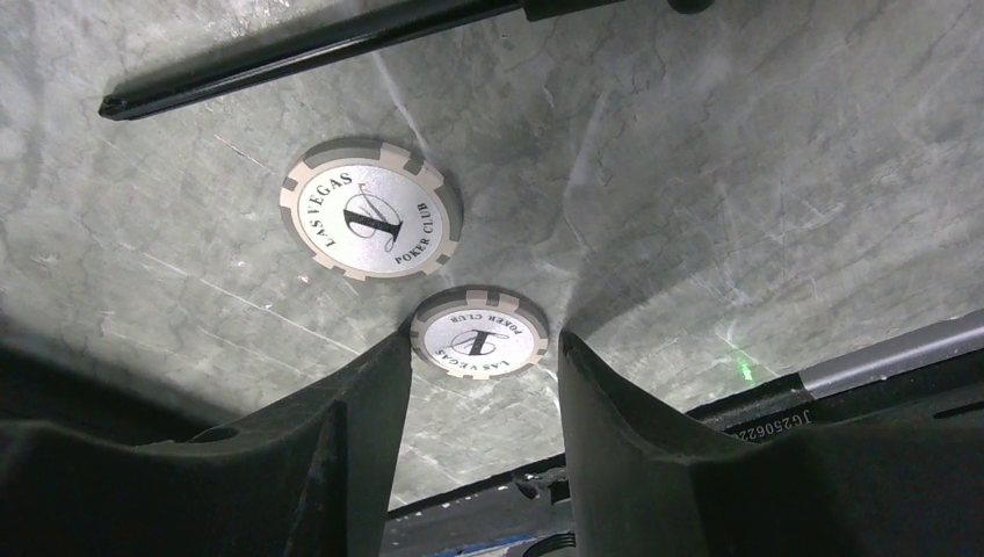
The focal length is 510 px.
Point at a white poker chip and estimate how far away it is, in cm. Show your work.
Pixel: (370, 205)
Endpoints: (290, 172), (453, 249)
Size in pixels = √((453 - 290)² + (249 - 172)²) = 180 px
True size ≈ 3.9 cm
Depth = focal length × true size / size in pixels = 510 × 3.9 / 180 = 11.1 cm
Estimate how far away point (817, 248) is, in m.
0.121
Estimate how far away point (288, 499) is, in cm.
6.3
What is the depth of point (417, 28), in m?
0.076
